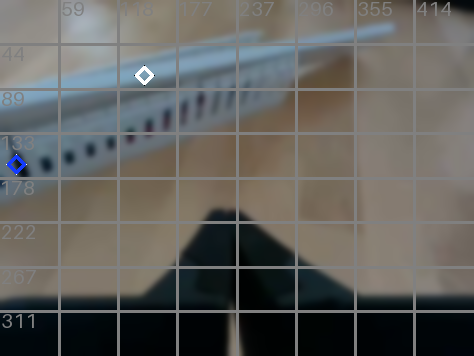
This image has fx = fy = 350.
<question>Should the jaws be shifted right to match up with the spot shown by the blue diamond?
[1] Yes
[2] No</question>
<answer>[2] No</answer>
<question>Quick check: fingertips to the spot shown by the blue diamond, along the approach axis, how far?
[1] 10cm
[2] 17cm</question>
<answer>[1] 10cm</answer>
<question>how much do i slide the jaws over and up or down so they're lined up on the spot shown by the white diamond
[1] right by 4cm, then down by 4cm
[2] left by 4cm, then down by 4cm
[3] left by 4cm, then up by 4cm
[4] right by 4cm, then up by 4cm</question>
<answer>[3] left by 4cm, then up by 4cm</answer>
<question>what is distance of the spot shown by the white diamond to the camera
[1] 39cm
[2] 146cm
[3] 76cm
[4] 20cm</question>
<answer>[4] 20cm</answer>
